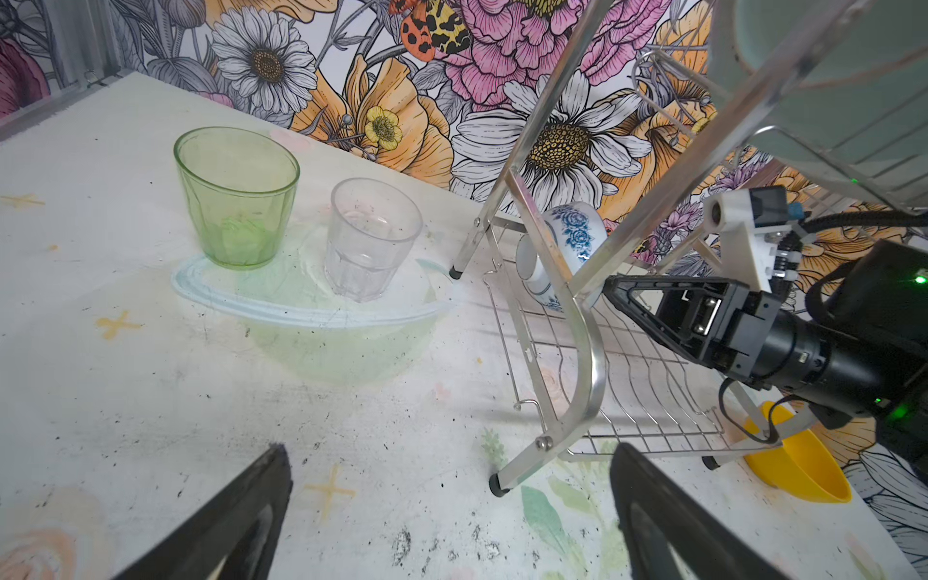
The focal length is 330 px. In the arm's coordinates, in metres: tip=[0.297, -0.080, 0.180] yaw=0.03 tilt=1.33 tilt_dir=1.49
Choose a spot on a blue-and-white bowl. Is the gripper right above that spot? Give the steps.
Blue-and-white bowl: at (575, 222)
Where the gripper would land: (334, 573)
Gap right in the picture ≈ 0.144 m
Gap up in the picture ≈ 0.235 m
Picture right, in the arm's axes = (cos(yaw), sin(yaw)) = (cos(0.03), sin(0.03)) = (1.000, 0.030)
Picture up, in the arm's axes = (-sin(yaw), cos(yaw)) = (-0.030, 1.000)
Move = gap right · picture right + gap up · picture up = 0.144 · (1.000, 0.030) + 0.235 · (-0.030, 1.000) = (0.137, 0.239) m
New position = tip + move = (0.297, -0.080) + (0.137, 0.239) = (0.434, 0.159) m
Length of the move = √(0.137² + 0.239²) = 0.275 m
Lined up (within 0.02 m)? 0.275 ≥ 0.02, so no
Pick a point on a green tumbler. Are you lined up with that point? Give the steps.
Green tumbler: at (243, 196)
Where the gripper would land: (334, 573)
Gap right in the picture ≈ -0.128 m
Gap up in the picture ≈ 0.179 m
Picture right, in the arm's axes = (cos(yaw), sin(yaw)) = (cos(0.03), sin(0.03)) = (1.000, 0.030)
Picture up, in the arm's axes = (-sin(yaw), cos(yaw)) = (-0.030, 1.000)
Move = gap right · picture right + gap up · picture up = -0.128 · (1.000, 0.030) + 0.179 · (-0.030, 1.000) = (-0.133, 0.175) m
New position = tip + move = (0.297, -0.080) + (-0.133, 0.175) = (0.164, 0.095) m
Length of the move = √((-0.133)² + 0.175²) = 0.220 m
Lined up (within 0.02 m)? 0.220 ≥ 0.02, so no
